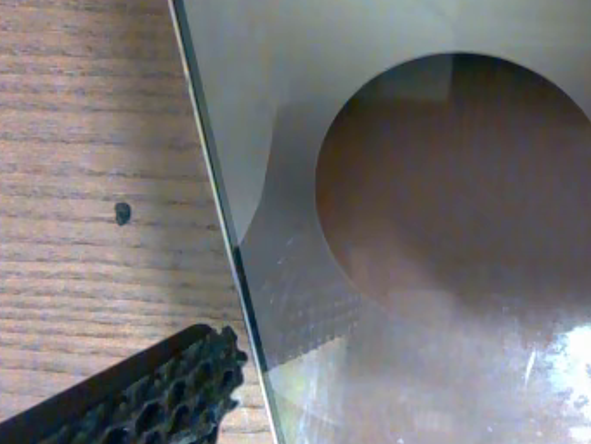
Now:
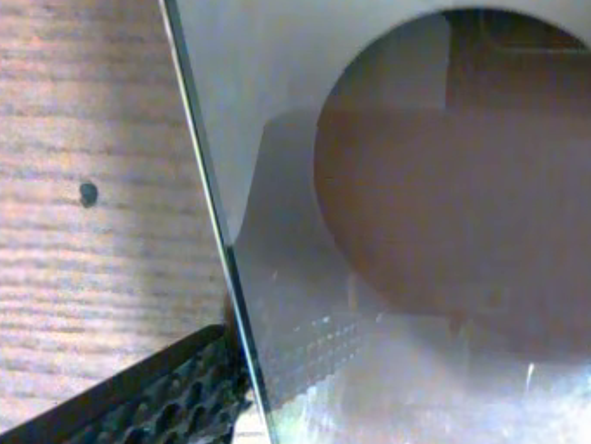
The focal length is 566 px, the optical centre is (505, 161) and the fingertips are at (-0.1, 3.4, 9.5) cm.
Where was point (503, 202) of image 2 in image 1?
[496, 219]
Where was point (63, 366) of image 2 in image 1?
[95, 368]
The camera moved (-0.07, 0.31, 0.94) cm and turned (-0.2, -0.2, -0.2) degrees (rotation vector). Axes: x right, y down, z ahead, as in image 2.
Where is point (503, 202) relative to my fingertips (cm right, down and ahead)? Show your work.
Match in image 1: (496, 219)
Lens distortion: small
Without the rotation = (496, 219) rotated by (0.2, 0.2, 0.2) degrees = (498, 217)
Shift in y = 217 - 202 = 15 px
Pixels from centre = 217 - 161 = 56 px
Depth = (focal length * move down - pixels from centre * move ahead) / shift = (566 * 0.31 - 56 * 0.94) / 15 = (175.46 - 52.64) / 15 = 122.82 / 15 = 8.2 cm
Right of the camera = (x - centre x) * depth / focal length = (503 - 505) * 8.2 / 566 = 0.0 cm
Down from the camera = (y - centre y) * depth / focal length = (202 - 161) * 8.2 / 566 = 0.6 cm
Offset = (right, down, depth) - fingertips = (0.0, 0.6, 8.2) - (-0.1, 3.4, 9.5) = (0.1, -2.8, -1.3) cm
Between the fingers? no
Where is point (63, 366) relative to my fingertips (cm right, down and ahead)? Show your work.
Match in image 1: (95, 368)
Lens distortion: small
Without the rotation = (95, 368) rotated by (0.2, 0.2, 0.2) degrees = (98, 364)
Shift in x = 98 - 63 = 35 px
Pixels from centre = 98 - 505 = -407 px
Depth = (focal length * move right - pixels from centre * move ahead) / shift = (566 * (-0.07) - (-407) * 0.94) / 35 = (-39.62 - (-382.58)) / 35 = 342.96 / 35 = 9.8 cm
Right of the camera ≈ -7.8 cm
Down from the camera ≈ 3.6 cm
Offset = (right, down, depth) - fingertips = (-7.8, 3.6, 9.8) - (-0.1, 3.4, 9.5) = (-7.7, 0.2, 0.3) cm
Between the fingers? no
